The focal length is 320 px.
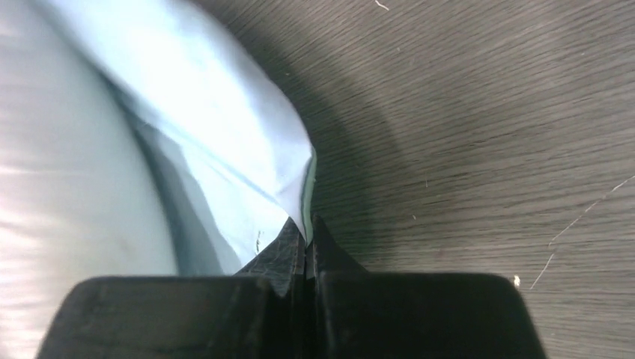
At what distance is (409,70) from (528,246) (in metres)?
0.10

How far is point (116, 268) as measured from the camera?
0.537ft

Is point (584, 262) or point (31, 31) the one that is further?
point (31, 31)

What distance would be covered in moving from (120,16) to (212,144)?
0.245ft

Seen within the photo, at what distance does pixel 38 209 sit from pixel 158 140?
0.07m

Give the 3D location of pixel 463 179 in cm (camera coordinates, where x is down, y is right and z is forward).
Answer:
(-0.2, 7.0, 15.1)

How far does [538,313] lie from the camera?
0.474ft

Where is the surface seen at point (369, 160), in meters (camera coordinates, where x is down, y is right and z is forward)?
(-0.013, 0.030, 0.176)

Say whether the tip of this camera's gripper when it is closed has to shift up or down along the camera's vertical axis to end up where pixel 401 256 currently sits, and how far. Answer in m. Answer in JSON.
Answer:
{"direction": "down", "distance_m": 0.022}

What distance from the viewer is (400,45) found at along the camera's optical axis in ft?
0.50

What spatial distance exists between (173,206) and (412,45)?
162 mm

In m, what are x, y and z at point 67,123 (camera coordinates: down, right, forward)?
(-0.030, -0.122, 0.158)

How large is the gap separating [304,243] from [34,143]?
0.14 meters

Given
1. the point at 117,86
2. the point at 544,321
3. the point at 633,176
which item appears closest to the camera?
the point at 633,176

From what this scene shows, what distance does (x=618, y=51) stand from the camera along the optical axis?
0.368 feet

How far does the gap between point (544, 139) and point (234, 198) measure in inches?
5.87

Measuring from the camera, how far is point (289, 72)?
0.19 meters

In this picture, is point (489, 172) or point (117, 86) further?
point (117, 86)

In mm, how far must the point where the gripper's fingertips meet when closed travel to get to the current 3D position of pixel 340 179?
49

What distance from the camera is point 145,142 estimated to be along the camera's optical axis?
19.1 centimetres

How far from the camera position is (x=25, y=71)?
5.92 inches

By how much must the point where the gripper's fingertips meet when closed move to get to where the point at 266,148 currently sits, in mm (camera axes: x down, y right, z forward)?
(-35, -19, 5)

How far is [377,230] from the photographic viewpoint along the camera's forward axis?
0.18 metres

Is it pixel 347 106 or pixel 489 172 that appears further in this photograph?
pixel 347 106

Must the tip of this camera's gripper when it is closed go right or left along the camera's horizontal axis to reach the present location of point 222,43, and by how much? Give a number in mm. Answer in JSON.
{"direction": "left", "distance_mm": 42}

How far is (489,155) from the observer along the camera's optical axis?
14.2 cm

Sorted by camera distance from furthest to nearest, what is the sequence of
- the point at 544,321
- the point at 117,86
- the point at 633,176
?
the point at 117,86 → the point at 544,321 → the point at 633,176
